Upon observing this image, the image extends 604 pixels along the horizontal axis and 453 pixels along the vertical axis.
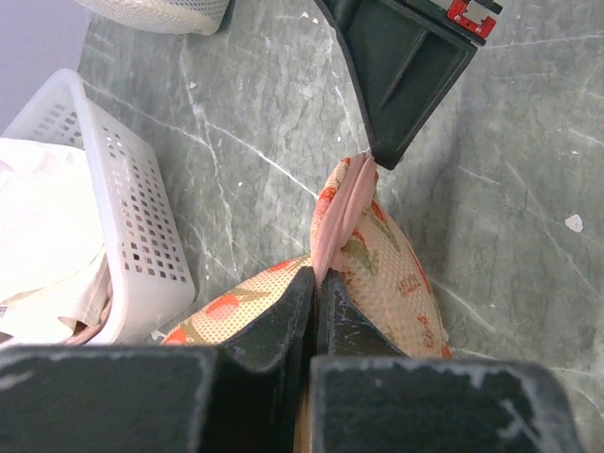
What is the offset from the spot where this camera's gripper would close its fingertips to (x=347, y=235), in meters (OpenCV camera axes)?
(0.010, -0.015, 0.010)

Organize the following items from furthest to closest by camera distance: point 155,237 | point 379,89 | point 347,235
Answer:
point 155,237 → point 379,89 → point 347,235

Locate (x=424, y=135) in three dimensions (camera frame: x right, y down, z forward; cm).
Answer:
(8.9, -6.6, 29.0)

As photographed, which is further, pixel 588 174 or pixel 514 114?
pixel 514 114

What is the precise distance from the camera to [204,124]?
1.408 feet

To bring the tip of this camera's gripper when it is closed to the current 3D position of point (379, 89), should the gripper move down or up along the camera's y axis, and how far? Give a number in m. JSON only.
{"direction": "up", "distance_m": 0.089}

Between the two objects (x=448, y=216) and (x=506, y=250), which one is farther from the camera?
(x=448, y=216)

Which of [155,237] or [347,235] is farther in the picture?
[155,237]

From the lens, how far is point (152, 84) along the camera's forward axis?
49.3cm

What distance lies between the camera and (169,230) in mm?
406

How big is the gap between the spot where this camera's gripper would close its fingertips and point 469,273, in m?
0.150

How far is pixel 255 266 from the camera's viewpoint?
36.4 cm

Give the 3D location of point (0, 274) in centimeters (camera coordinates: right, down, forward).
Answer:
(-28.0, 4.5, 40.4)

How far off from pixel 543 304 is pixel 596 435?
75 mm

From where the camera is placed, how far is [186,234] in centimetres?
42.0

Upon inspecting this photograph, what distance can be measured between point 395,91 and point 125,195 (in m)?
0.257

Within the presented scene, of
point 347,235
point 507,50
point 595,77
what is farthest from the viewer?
point 507,50

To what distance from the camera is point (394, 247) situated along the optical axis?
0.629 ft

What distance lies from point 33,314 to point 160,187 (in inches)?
6.38

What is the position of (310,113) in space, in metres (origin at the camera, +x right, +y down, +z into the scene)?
(0.008, -0.097, 0.353)

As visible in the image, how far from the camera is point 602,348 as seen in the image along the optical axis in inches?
8.31

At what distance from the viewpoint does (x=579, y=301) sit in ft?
0.723

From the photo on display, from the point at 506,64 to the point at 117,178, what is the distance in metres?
0.320

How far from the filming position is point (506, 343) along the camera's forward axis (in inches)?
9.44

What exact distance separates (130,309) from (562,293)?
283mm

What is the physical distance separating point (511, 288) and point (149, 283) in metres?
0.266

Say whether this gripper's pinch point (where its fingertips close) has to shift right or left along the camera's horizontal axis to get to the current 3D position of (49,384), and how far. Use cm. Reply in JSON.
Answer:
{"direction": "left", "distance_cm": 2.8}
